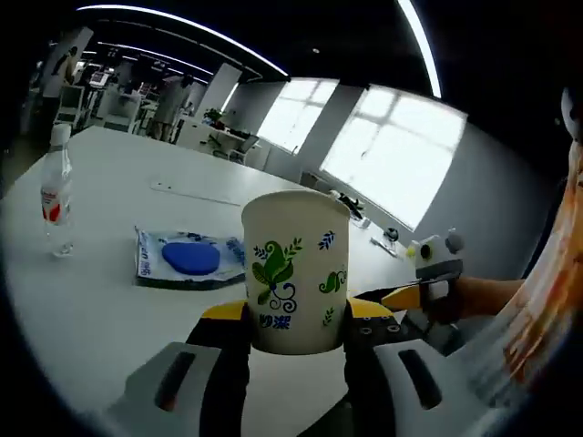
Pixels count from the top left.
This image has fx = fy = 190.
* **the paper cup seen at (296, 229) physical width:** 0.053 m.
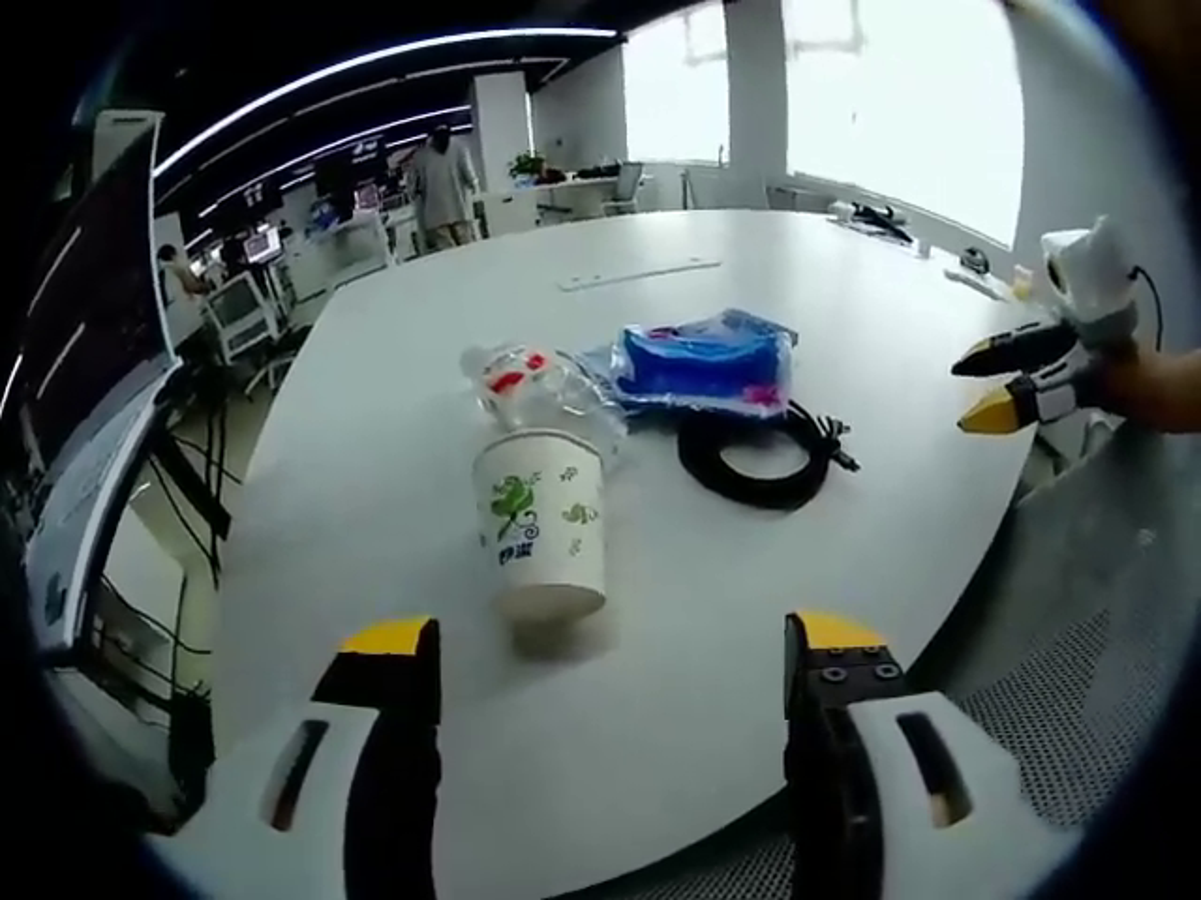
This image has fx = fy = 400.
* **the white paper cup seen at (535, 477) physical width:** 0.057 m.
